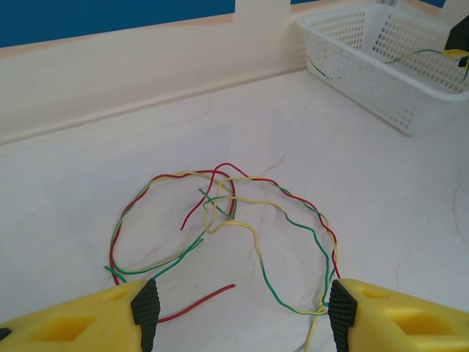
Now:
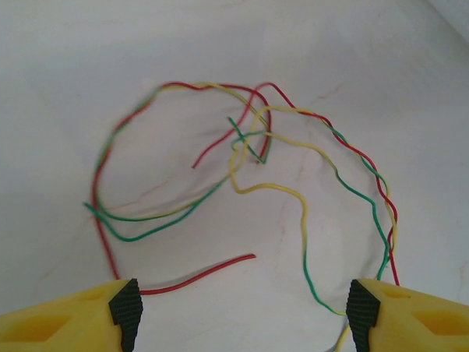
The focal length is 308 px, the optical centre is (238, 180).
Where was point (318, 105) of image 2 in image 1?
[268, 173]
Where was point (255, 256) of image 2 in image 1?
[235, 285]
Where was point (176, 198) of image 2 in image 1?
[171, 254]
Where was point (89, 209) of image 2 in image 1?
[108, 271]
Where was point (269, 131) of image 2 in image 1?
[233, 195]
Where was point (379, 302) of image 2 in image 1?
on the gripper
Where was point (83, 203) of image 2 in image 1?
[103, 267]
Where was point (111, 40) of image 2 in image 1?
[113, 155]
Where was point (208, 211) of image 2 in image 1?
[196, 259]
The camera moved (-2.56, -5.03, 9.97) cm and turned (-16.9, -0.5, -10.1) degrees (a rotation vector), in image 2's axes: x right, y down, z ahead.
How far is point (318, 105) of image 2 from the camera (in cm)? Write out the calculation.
In image 1: (268, 173)
Lens distortion: small
Corrected for the turn = (268, 173) rotated by (16.9, 0.5, 10.1) degrees = (281, 85)
Disparity in x = 281 − 318 = -37 px
Pixels from centre = 281 − 238 = 43 px
Depth = (focal length × move right − pixels from centre × move ahead) / disparity = (308 × (-2.56) − 43 × 9.97) / (-37) = (-788.48 − 428.71) / (-37) = -1217.19 / (-37) = 32.9 cm
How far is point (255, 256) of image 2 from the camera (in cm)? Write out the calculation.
In image 1: (235, 285)
Lens distortion: small
Corrected for the turn = (235, 285) rotated by (16.9, 0.5, 10.1) degrees = (228, 189)
Disparity in y = 189 − 256 = -67 px
Pixels from centre = 189 − 180 = 9 px
Depth = (focal length × move down − pixels from centre × move ahead) / disparity = (308 × (-5.03) − 9 × 9.97) / (-67) = (-1549.24 − 89.73) / (-67) = -1638.97 / (-67) = 24.5 cm
